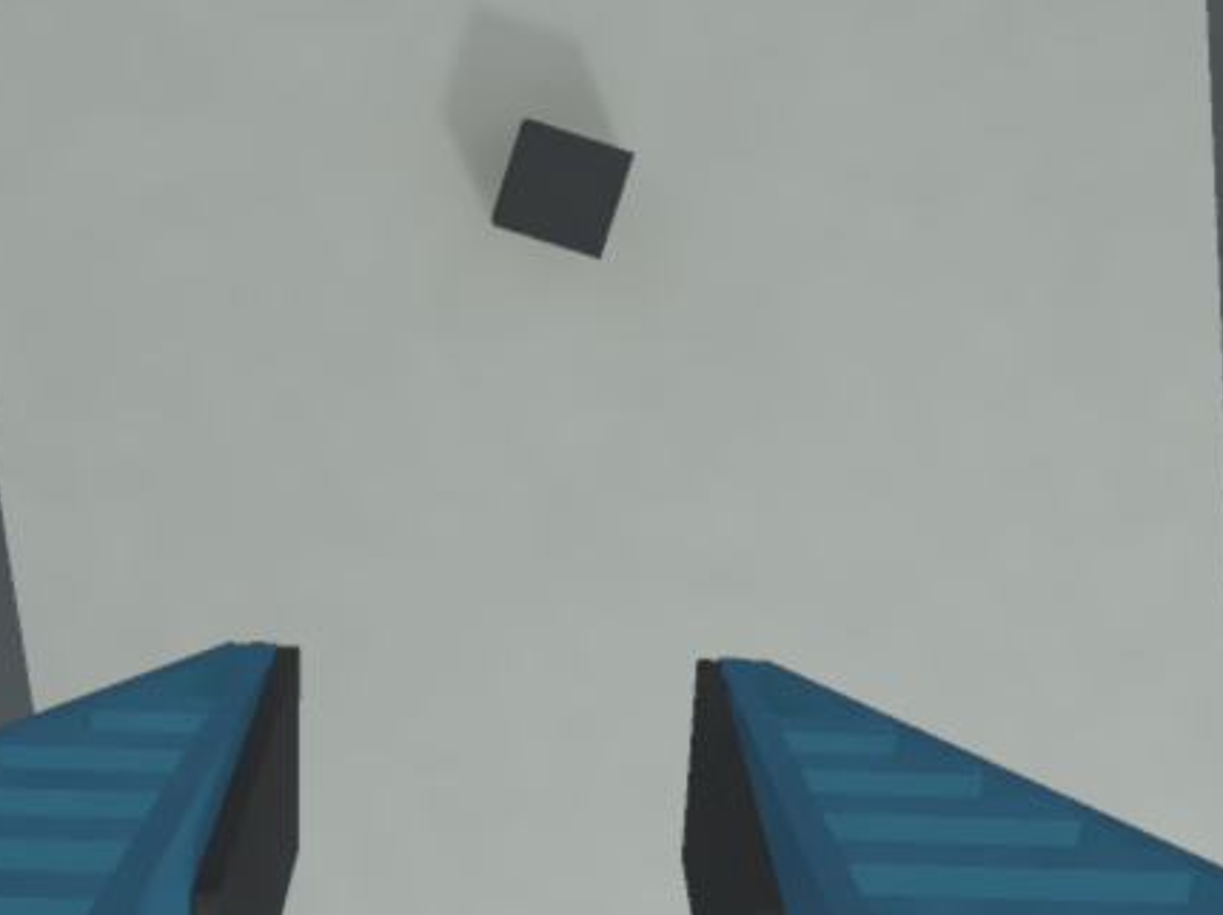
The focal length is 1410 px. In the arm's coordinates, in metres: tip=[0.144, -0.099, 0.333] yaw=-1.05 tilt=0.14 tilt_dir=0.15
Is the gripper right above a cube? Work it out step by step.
Cube: at (563, 189)
Spot straight below the gripper: (458, 302)
Gap right in the image ≈ 0.021 m
Gap up in the image ≈ 0.029 m
Image right, in the arm's axes = (cos(yaw), sin(yaw)) = (cos(-1.05), sin(-1.05)) = (0.498, -0.867)
Image up, in the arm's axes = (-sin(yaw), cos(yaw)) = (0.867, 0.498)
Move = gap right · image right + gap up · image up = 0.021 · (0.498, -0.867) + 0.029 · (0.867, 0.498) = (0.036, -0.004) m
New position = tip + move = (0.144, -0.099) + (0.036, -0.004) = (0.180, -0.103) m
Length of the move = √(0.036² + (-0.004)²) = 0.036 m
Lined up (within 0.02 m)? 0.036 ≥ 0.02, so no
